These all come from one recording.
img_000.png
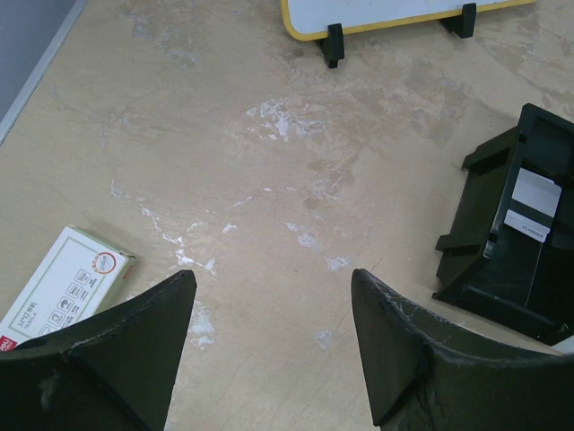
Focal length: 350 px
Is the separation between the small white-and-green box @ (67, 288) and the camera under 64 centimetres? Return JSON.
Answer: {"estimate": true}
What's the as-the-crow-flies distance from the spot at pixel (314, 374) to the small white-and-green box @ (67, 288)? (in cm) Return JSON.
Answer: {"estimate_cm": 21.8}
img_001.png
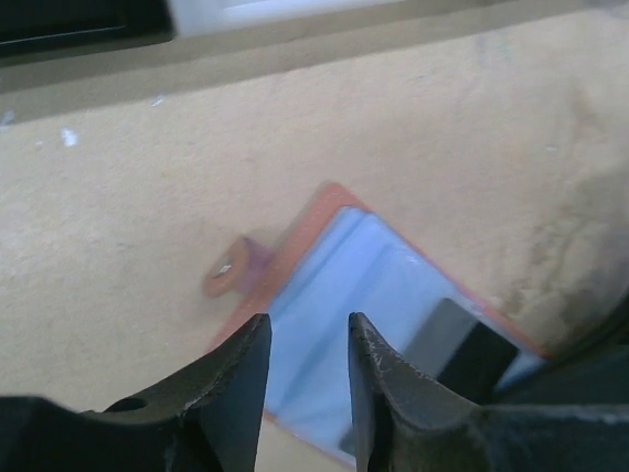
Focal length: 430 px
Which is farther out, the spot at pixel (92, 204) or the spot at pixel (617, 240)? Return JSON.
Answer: {"estimate": "spot at pixel (617, 240)"}
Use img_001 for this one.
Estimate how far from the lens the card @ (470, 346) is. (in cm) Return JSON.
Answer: {"estimate_cm": 19.8}
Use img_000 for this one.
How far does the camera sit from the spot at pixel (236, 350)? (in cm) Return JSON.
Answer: {"estimate_cm": 31.0}
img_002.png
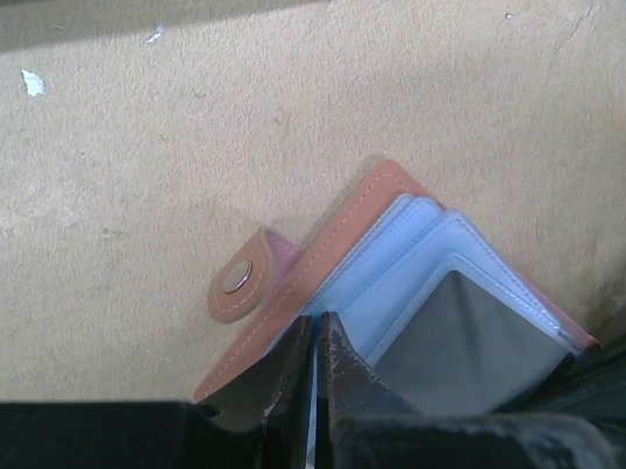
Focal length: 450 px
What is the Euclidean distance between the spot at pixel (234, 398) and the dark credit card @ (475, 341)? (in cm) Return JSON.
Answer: {"estimate_cm": 10.2}
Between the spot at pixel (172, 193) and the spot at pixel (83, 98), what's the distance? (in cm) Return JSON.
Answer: {"estimate_cm": 3.6}
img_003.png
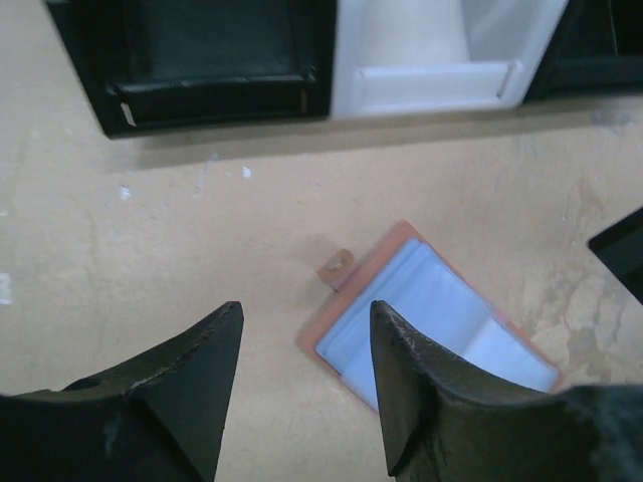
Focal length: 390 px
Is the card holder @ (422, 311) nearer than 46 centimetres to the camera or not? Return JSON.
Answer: {"estimate": true}
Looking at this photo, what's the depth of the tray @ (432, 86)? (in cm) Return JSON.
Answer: {"estimate_cm": 22.0}
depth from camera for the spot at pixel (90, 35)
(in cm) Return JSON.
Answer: {"estimate_cm": 17.0}
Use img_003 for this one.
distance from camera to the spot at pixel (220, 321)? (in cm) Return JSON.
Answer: {"estimate_cm": 11.7}
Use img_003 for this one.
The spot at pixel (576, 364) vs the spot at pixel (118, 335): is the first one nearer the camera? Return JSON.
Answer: {"estimate": false}
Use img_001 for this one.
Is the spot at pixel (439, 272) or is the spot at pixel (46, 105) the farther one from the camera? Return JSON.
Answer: {"estimate": "spot at pixel (439, 272)"}
